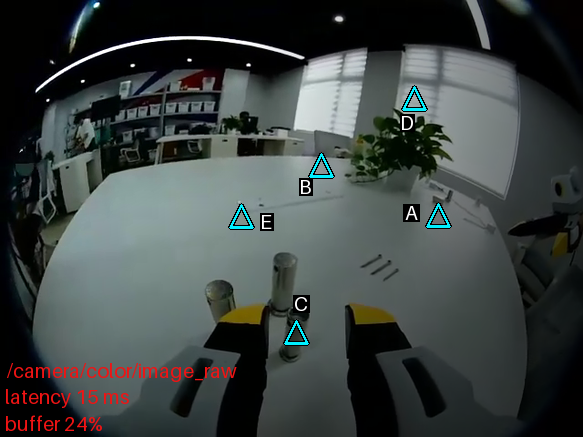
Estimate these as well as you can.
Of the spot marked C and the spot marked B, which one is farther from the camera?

the spot marked B

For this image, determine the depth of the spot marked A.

56.4 cm

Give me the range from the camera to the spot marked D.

193.4 cm

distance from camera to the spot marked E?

34.1 cm

